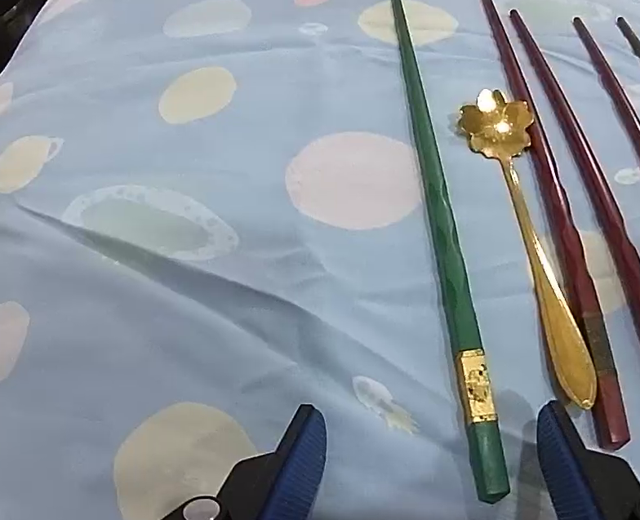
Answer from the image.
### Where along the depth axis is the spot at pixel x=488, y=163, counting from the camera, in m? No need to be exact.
around 0.17 meters

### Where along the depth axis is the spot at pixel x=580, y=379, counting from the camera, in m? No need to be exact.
around 0.12 meters

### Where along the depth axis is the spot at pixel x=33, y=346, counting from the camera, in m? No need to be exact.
around 0.15 meters

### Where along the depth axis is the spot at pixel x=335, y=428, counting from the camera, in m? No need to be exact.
around 0.12 meters

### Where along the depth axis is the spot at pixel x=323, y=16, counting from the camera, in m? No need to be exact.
around 0.23 meters

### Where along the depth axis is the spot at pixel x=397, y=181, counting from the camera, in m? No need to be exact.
around 0.17 meters

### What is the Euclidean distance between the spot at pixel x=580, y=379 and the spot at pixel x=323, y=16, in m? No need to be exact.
around 0.20 meters

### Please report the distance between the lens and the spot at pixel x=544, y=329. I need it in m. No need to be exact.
around 0.13 meters

